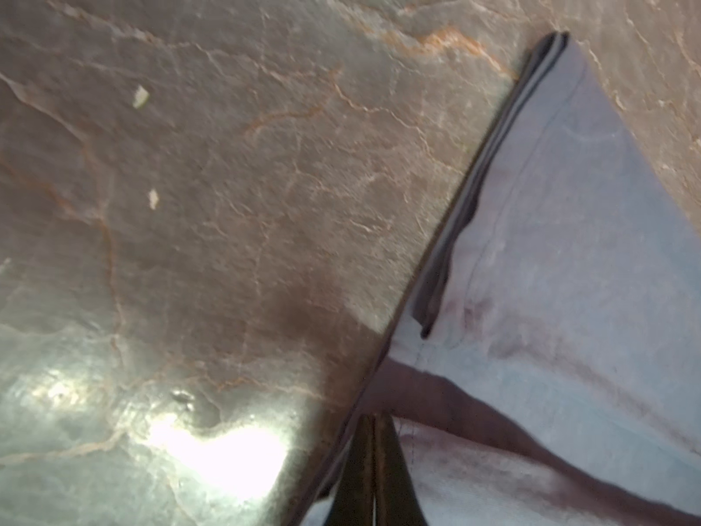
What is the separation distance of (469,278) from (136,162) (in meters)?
0.133

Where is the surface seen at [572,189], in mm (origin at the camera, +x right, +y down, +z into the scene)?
(119, -37, 148)

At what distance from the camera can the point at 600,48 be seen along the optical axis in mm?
154

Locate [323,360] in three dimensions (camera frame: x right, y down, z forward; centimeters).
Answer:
(-1.0, 3.7, 12.3)

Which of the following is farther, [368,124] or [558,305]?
[558,305]

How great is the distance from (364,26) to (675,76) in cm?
21.9

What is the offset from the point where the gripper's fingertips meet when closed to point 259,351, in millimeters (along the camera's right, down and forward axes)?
(-41, -19, 22)

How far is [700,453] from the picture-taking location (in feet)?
0.651

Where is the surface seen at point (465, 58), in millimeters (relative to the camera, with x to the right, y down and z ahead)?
(53, -87, 130)

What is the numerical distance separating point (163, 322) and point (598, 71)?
240mm

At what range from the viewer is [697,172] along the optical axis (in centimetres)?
19.2

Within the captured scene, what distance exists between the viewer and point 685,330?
0.189m

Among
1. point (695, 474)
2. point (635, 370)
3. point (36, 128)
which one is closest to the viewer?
point (36, 128)

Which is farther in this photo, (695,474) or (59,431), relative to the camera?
(695,474)

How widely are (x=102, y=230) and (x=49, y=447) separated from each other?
0.213ft

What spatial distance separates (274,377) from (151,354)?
4.2 centimetres

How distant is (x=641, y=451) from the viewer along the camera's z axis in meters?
0.177

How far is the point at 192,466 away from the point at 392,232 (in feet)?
0.365

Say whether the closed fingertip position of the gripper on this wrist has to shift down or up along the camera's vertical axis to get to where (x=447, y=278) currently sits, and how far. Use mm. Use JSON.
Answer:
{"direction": "up", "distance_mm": 44}

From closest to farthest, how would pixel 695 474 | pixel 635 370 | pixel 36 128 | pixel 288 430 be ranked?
pixel 36 128 → pixel 288 430 → pixel 635 370 → pixel 695 474

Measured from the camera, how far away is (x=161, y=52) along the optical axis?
0.324ft

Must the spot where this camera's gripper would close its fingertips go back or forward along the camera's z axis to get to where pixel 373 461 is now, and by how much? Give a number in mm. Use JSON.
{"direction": "back", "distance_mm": 21}

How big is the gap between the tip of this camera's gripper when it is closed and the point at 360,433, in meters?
0.013

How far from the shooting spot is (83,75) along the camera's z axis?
94 mm

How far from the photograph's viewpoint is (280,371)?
0.118 m

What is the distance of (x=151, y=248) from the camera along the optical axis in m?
0.103

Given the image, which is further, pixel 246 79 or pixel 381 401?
pixel 381 401
